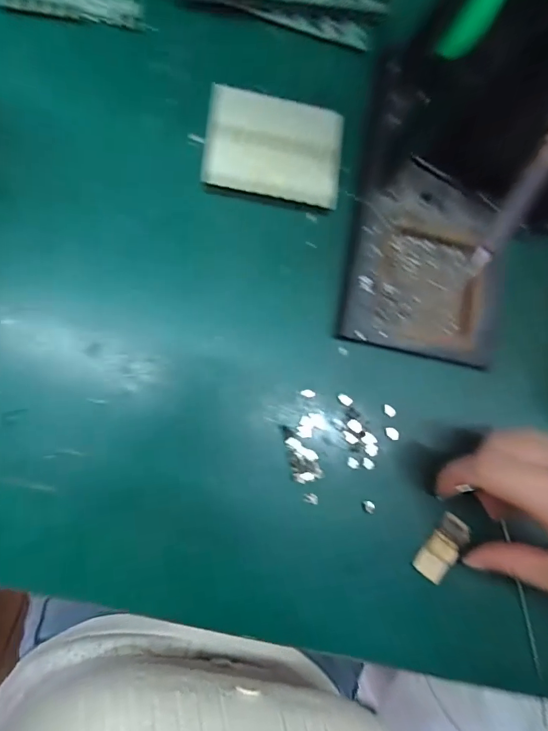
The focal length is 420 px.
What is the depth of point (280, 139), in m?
0.254
